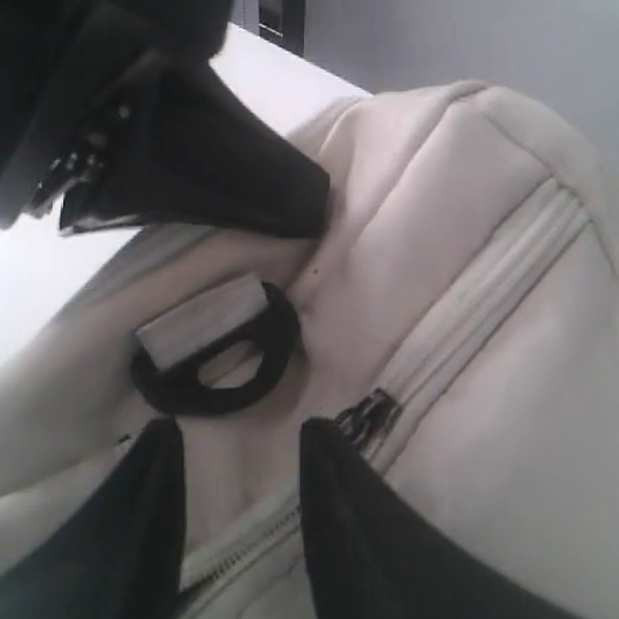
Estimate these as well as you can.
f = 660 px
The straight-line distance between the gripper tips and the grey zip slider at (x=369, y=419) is 59mm.
